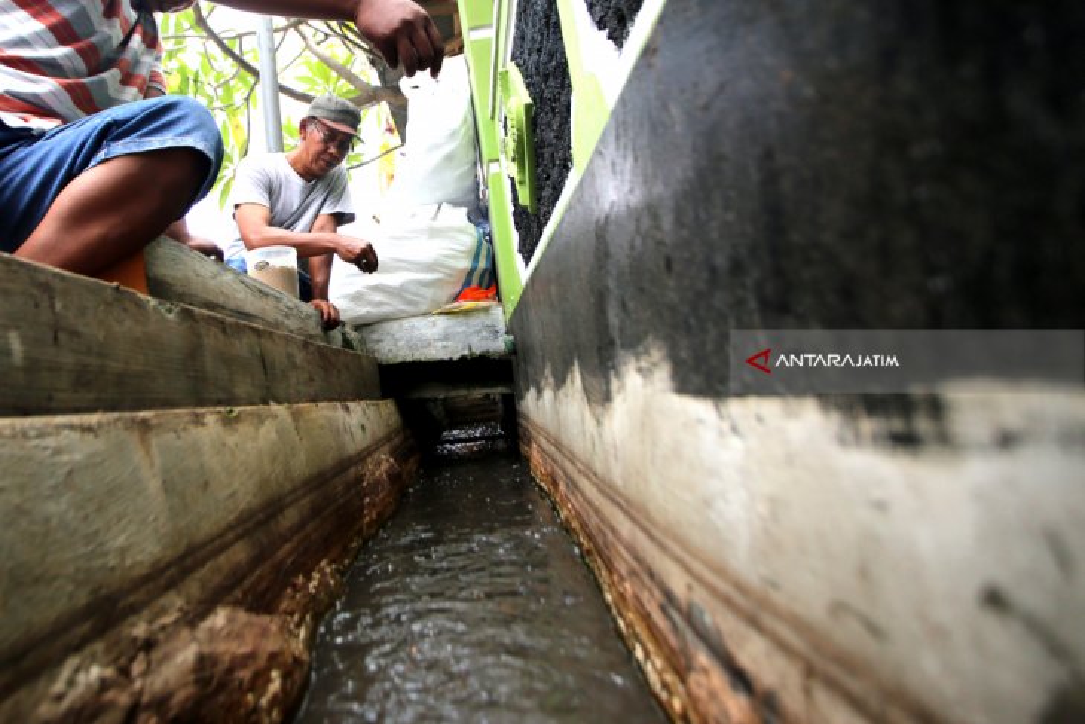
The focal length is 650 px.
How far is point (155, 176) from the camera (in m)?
1.16
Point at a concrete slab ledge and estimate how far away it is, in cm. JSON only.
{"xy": [439, 336], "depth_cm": 220.9}
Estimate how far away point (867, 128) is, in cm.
59.2
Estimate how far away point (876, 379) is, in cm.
59.4
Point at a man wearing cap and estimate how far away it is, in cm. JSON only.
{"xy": [303, 199], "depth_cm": 215.4}
